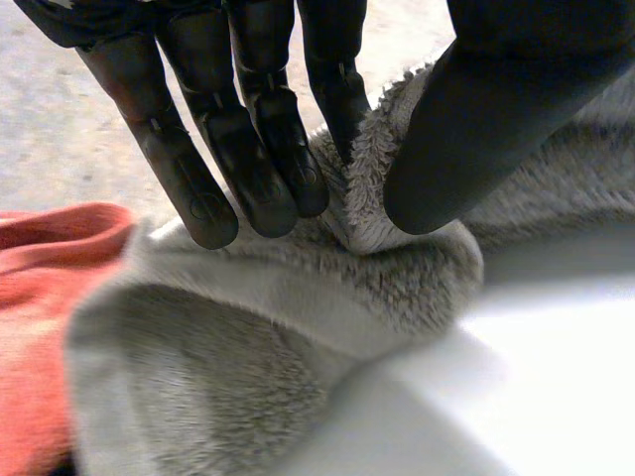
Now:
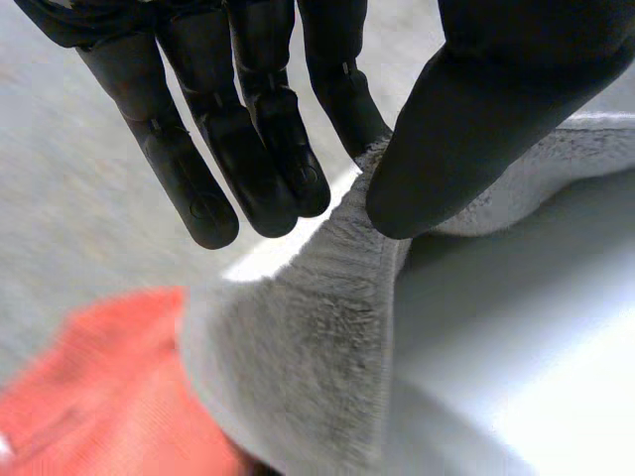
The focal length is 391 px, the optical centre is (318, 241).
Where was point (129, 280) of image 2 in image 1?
hidden
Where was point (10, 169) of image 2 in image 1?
out of view
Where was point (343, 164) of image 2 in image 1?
hidden
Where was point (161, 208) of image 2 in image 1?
[65, 147]
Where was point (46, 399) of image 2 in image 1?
out of view
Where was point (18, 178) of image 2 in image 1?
out of view
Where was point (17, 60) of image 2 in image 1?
out of view
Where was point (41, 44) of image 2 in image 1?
out of view
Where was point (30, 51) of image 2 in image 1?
out of view
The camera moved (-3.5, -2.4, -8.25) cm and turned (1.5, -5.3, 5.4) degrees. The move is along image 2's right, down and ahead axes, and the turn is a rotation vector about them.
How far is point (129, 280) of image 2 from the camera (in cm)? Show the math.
Same point in image 1: hidden, so can't triangulate
Depth by eye ~ 56.5 cm
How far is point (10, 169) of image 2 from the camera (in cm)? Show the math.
Same point in image 1: out of view, so can't triangulate
Depth by eye ~ 49.0 cm
